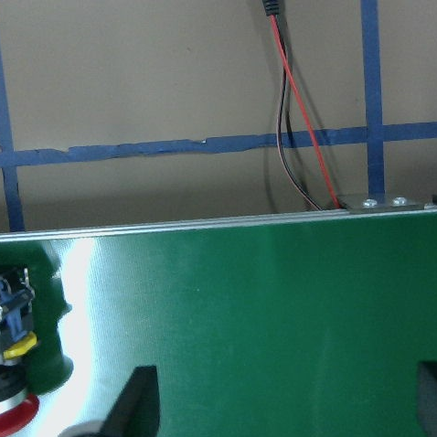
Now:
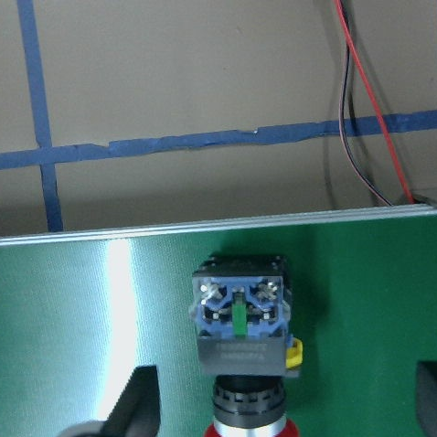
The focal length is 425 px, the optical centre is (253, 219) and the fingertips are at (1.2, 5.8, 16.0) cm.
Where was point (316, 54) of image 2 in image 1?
[257, 75]
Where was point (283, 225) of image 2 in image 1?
[226, 228]
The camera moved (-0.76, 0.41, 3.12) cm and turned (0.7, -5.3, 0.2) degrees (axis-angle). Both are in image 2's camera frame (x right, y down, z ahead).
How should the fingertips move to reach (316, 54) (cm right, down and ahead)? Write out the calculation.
Match in image 1: (257, 75)
Lens distortion: small
With the camera's turn undone = (257, 75) rotated by (-0.7, 5.3, -0.2) degrees = (296, 80)
Parallax in y = 80 - 54 = 26 px
Pixels from centre = 80 - 219 = -139 px
Depth = (focal length × move down - pixels from centre × move ahead) / parallax = (425 × 0.41 - (-139) × 3.12) / 26 = (174.25 - (-433.68)) / 26 = 607.93 / 26 = 23.4 cm
Right of the camera = (x - centre x) × depth / focal length = (316 - 253) × 23.4 / 425 = 3.5 cm
Down from the camera = (y - centre y) × depth / focal length = (54 - 219) × 23.4 / 425 = -9.1 cm
Offset = (right, down, depth) - fingertips = (3.5, -9.1, 23.4) - (1.2, 5.8, 16.0) = (2.3, -14.9, 7.4) cm
Between the fingers? no
